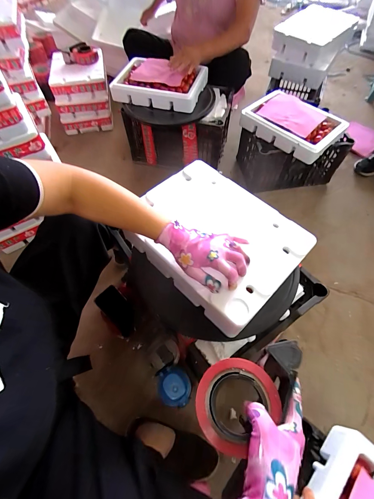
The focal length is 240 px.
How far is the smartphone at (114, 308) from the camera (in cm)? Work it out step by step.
Edges: (100, 293), (133, 331)
Actual span parallel to the image plane ≈ 15.5 cm
Span in pixels = sqrt((133 - 100)^2 + (331 - 293)^2) = 50 px
Distance = focal length * actual span / span in pixels = 240 * 15.5 / 50 = 74.4 cm
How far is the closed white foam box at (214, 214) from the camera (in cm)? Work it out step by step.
Edges: (150, 190), (273, 295)
Actual span parallel to the image plane ≈ 35.7 cm
Span in pixels = sqrt((273 - 150)^2 + (295 - 190)^2) = 162 px
Distance = focal length * actual span / span in pixels = 240 * 35.7 / 162 = 52.9 cm
